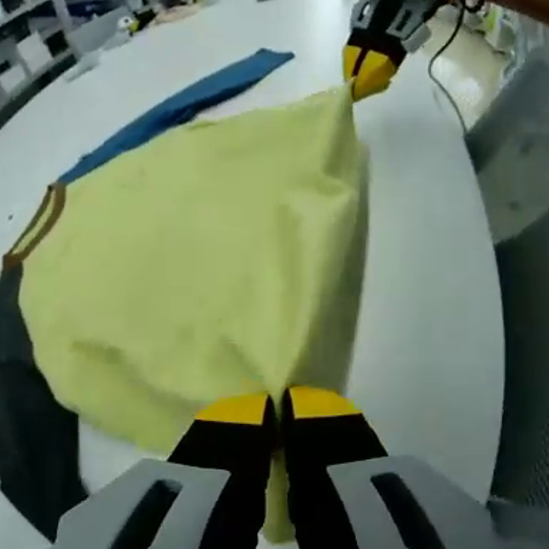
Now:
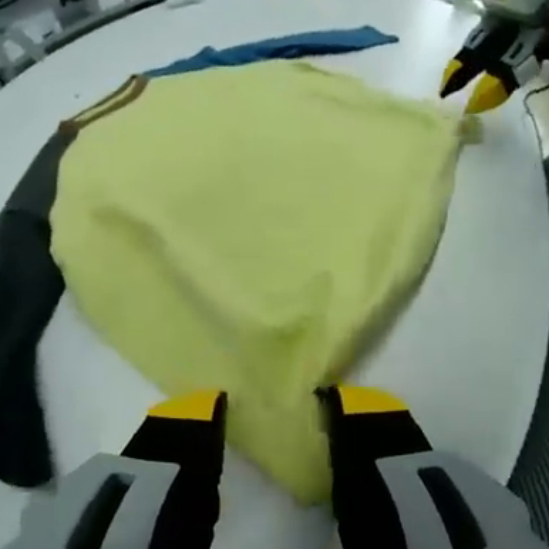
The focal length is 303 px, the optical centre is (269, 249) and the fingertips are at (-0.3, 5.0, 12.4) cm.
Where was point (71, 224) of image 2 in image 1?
[53, 357]
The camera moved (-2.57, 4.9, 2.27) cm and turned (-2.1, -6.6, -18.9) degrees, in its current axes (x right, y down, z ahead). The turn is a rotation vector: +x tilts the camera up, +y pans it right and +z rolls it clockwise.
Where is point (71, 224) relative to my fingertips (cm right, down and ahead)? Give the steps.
Match in image 1: (53, 357)
Lens distortion: too large to triangulate
Estimated depth: about 18.4 cm
Right of the camera: about -14.2 cm
Down from the camera: about -1.9 cm
From the fingertips = (right, down, depth) - fingertips = (-14.2, -1.9, 18.4) - (-0.3, 5.0, 12.4) = (-13.9, -6.9, 6.0) cm
Is that point where the fingertips would close? no
